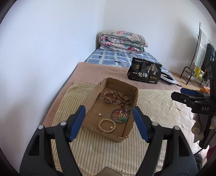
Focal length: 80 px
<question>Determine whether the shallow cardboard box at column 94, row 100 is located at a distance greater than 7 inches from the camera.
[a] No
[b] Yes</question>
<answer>b</answer>
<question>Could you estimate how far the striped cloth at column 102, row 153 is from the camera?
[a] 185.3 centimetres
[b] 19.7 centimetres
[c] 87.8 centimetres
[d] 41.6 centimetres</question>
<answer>b</answer>
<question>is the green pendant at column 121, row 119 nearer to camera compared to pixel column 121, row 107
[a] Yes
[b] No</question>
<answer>a</answer>
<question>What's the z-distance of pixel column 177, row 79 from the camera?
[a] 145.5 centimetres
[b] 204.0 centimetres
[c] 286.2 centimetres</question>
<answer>a</answer>
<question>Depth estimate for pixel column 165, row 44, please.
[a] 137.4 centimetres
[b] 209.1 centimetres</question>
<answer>a</answer>
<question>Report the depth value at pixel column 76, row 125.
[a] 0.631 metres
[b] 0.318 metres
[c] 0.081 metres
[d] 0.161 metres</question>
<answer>c</answer>
